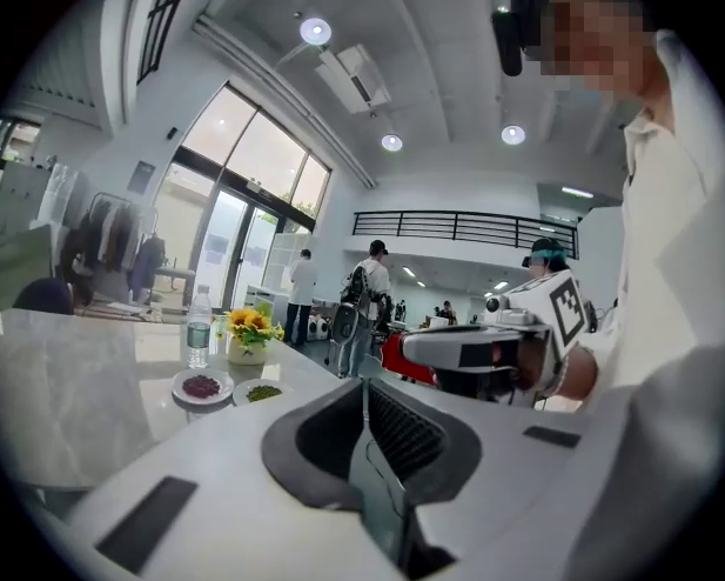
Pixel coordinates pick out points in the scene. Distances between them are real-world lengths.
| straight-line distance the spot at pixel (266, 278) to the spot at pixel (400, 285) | 539 cm. |
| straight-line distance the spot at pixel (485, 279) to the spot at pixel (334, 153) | 591 cm. |
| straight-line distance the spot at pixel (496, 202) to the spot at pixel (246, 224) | 604 cm. |
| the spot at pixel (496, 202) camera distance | 371 cm. |
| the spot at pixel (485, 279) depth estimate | 480 cm. |
